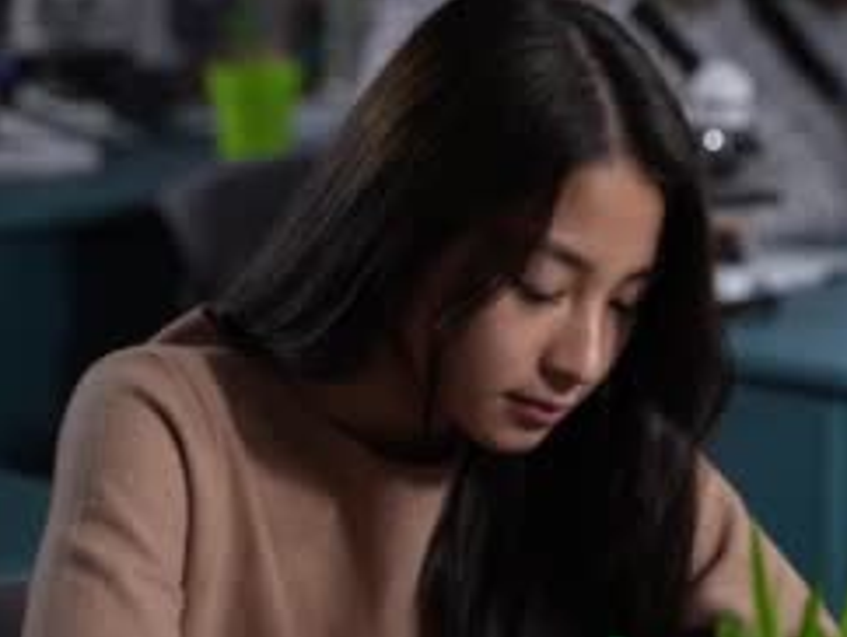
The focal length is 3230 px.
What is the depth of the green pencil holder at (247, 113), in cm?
463.7
